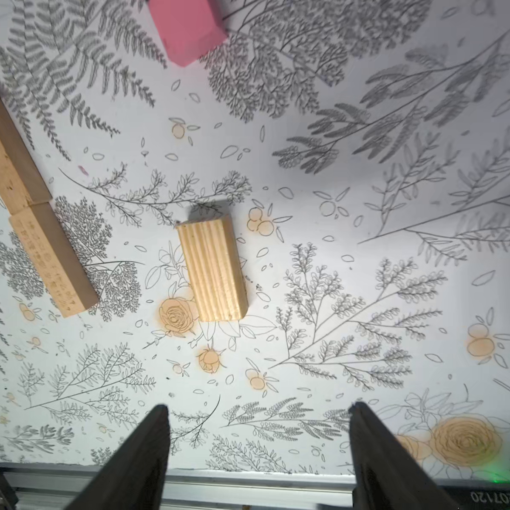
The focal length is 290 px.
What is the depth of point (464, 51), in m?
0.125
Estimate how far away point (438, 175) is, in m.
0.141
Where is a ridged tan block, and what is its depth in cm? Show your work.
Pixel: (213, 269)
Edge pixels: (202, 221), (224, 321)
Apparent size = √((224 - 202)² + (321 - 221)²) = 102 px
Physical size ≈ 6.3 cm
Distance from the camera = focal length · physical size / apparent size = 290 · 6.3 / 102 = 17.9 cm
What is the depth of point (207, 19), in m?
0.131
